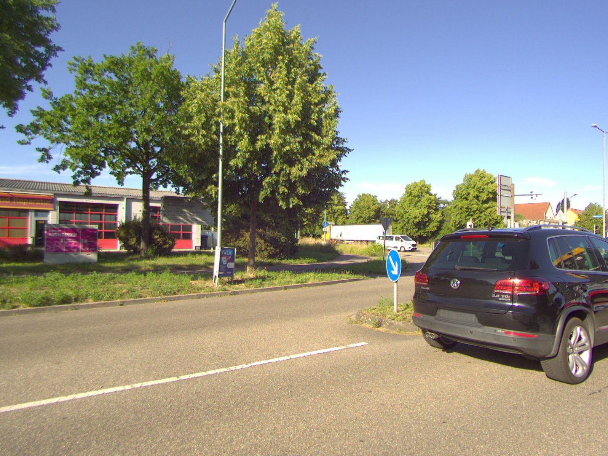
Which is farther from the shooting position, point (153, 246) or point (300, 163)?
point (153, 246)

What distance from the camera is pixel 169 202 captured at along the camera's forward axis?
22.0 m

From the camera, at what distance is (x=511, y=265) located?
403cm

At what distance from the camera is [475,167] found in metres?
63.7

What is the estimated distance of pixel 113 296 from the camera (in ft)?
30.0

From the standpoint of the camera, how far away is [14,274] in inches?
441

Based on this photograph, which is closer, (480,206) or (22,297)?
(22,297)

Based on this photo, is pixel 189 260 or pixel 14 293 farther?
pixel 189 260

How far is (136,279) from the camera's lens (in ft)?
35.9

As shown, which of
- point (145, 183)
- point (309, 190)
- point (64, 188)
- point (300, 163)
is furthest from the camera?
point (64, 188)

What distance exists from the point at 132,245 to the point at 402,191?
207 ft

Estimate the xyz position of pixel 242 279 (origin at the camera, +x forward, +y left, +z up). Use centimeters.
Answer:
(1223, 202, -161)

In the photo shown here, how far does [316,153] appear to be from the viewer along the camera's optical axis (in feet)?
41.2

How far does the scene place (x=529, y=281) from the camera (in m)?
3.95

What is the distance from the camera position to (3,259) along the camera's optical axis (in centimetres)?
1574

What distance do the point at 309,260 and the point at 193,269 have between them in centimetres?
945

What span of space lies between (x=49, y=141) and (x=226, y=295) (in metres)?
12.6

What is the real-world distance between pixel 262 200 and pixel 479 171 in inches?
2270

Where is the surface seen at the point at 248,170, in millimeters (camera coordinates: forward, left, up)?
(14809, 2197, 2200)

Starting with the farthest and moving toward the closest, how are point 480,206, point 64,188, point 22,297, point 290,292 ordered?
point 480,206 > point 64,188 > point 290,292 > point 22,297

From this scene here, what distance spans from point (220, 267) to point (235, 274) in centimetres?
166

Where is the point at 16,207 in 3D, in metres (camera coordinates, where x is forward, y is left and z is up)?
(25.10, 19.83, 1.36)

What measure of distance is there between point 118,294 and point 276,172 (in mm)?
6052
